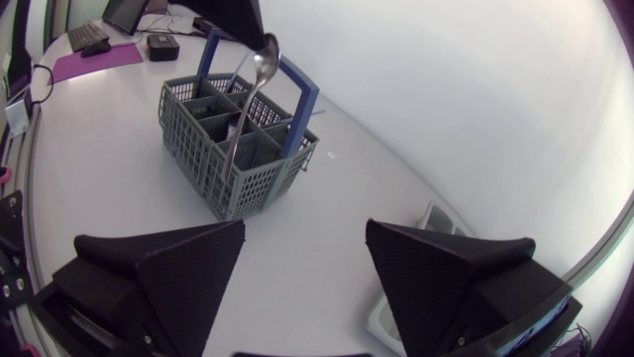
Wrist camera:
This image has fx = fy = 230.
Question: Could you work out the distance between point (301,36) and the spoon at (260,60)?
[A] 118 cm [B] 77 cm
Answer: B

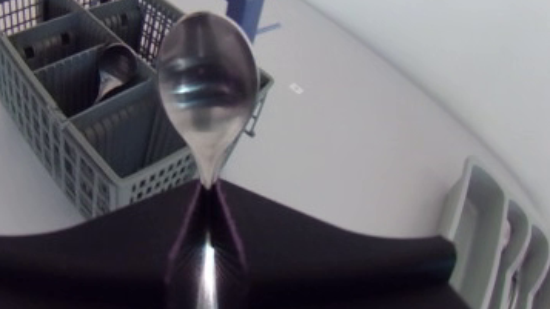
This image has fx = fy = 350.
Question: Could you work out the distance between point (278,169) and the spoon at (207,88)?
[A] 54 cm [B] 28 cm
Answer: B

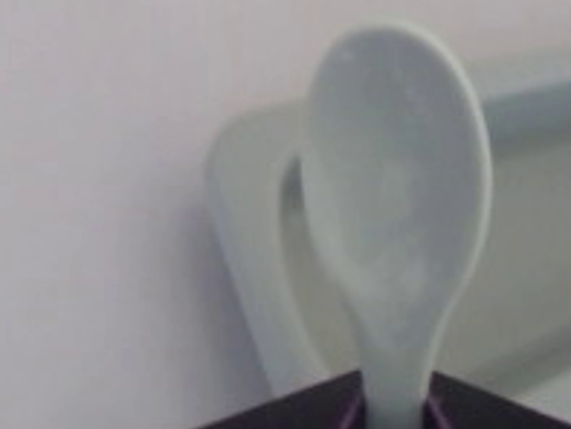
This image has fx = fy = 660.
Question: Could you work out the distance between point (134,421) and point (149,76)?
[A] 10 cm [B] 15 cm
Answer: A

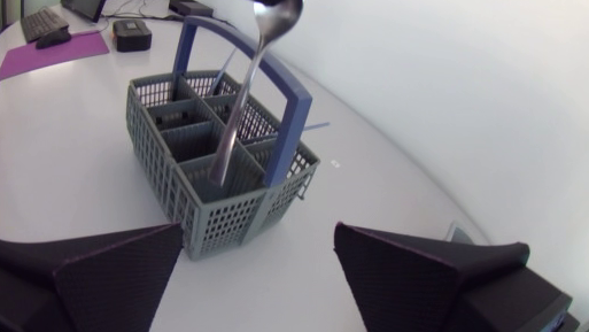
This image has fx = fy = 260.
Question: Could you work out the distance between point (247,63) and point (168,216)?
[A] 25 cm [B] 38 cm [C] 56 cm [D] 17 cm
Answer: C

